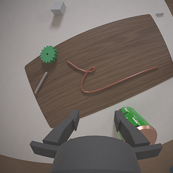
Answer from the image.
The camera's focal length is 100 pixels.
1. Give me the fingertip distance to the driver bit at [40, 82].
My estimate: 20.0 centimetres.
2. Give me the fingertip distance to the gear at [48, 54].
My estimate: 20.1 centimetres.
